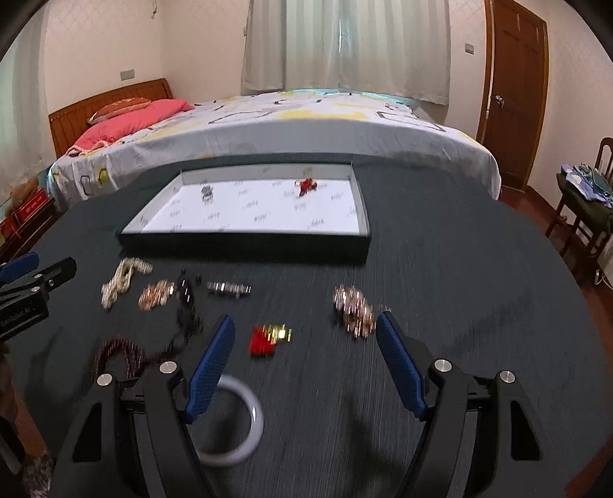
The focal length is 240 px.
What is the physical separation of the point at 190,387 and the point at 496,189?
776 mm

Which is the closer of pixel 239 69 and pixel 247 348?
pixel 247 348

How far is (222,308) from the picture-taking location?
210 mm

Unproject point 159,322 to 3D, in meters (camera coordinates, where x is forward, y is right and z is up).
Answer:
(0.194, -0.141, -0.070)

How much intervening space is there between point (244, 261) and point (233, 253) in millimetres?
15

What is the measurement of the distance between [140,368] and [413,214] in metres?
0.381

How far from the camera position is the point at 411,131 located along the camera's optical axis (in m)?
0.518

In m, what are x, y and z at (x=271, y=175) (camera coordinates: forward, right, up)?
(0.412, -0.061, 0.130)

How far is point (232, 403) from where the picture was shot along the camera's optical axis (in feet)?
0.467

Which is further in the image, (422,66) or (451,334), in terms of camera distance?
(422,66)

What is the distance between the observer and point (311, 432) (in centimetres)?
12.8

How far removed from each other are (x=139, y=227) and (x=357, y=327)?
0.336 meters

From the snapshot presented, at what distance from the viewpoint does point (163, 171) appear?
0.565m

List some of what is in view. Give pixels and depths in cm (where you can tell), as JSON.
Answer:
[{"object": "white bangle", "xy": [235, 422]}, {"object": "wooden door", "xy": [516, 90]}, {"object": "pearl ring", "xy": [207, 193]}, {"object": "red-and-gold charm", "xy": [307, 185], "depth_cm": 37.0}, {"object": "red charm", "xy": [265, 339], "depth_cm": 17.6}, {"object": "pearl strand", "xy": [121, 282]}]

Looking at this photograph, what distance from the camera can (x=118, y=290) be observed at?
215 millimetres

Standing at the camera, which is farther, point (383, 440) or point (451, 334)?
point (451, 334)

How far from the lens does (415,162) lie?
545 mm

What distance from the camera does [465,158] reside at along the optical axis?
51.4 cm
